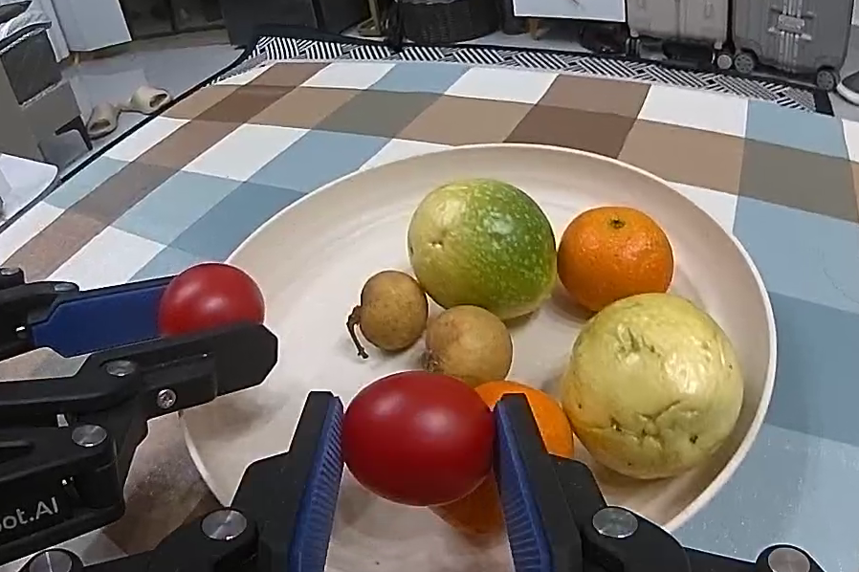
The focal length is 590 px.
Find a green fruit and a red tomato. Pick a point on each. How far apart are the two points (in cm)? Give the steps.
Green fruit: at (481, 241), depth ≈ 18.1 cm
Red tomato: at (417, 435), depth ≈ 11.1 cm
Offset in the image plane ≈ 4.6 cm
Depth offset = 18.1 − 11.1 = 7.0 cm
Distance = √(offset in the image plane² + depth offset²) = √(4.6² + 7.0²) = 8.4 cm
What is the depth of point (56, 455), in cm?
8.6
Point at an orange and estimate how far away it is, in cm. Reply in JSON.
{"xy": [614, 250], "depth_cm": 18.4}
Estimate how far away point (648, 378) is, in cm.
12.8
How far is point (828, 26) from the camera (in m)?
1.15
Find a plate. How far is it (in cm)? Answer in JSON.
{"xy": [311, 258], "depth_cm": 24.7}
